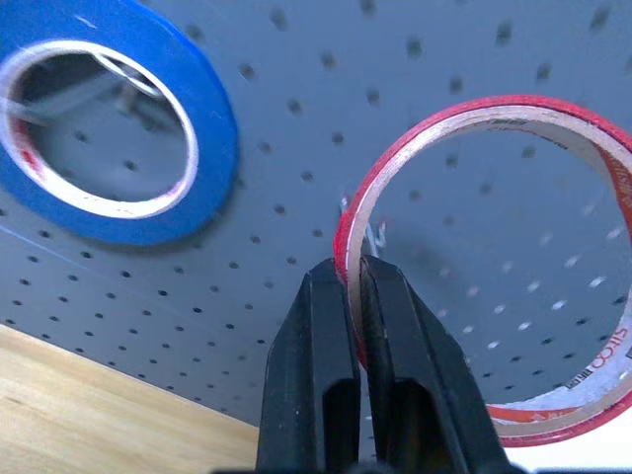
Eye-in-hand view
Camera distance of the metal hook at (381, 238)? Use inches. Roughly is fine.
The metal hook at (381, 238) sits about 8 inches away.
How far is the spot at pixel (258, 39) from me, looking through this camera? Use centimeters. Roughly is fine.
It's about 14 centimeters away.
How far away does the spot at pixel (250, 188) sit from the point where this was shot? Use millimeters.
Maybe 183 millimeters.
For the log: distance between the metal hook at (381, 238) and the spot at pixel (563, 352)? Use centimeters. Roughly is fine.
They're about 16 centimeters apart.
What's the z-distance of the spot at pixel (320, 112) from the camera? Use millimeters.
About 159 millimeters.
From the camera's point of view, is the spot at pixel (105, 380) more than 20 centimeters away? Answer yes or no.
yes
